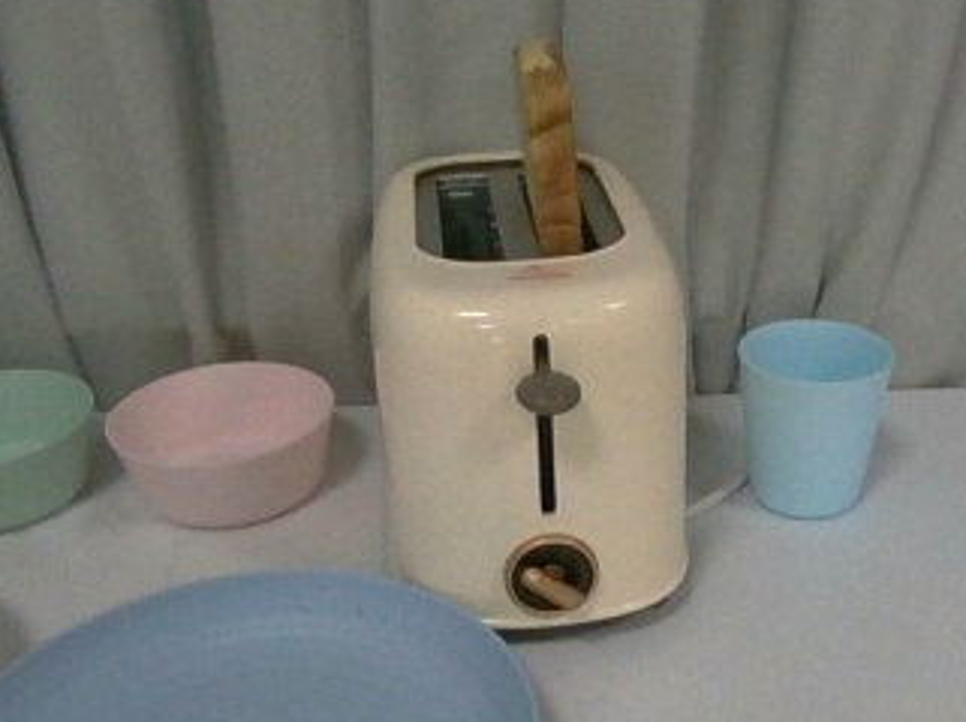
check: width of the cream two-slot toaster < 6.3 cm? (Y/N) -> N
